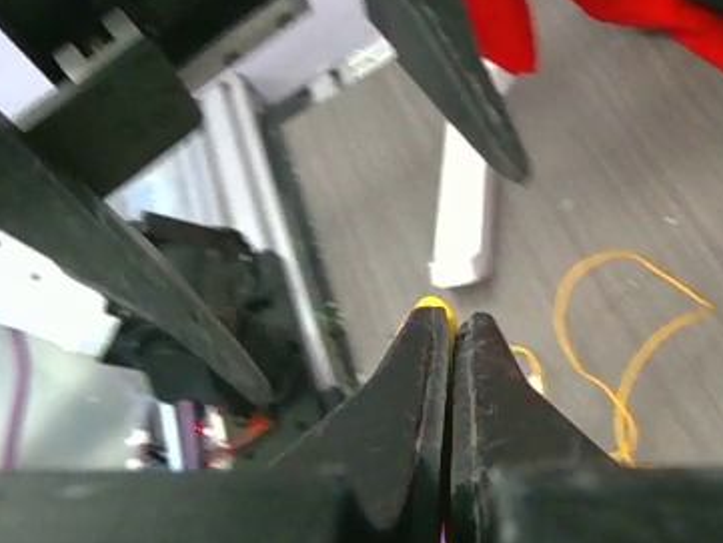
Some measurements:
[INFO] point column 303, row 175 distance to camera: 68.3 centimeters.
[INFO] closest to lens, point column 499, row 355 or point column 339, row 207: Point column 499, row 355.
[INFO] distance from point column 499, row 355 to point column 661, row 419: 36.6 centimeters.
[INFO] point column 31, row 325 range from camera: 47.0 centimeters.
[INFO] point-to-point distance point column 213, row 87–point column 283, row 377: 33.7 centimeters.
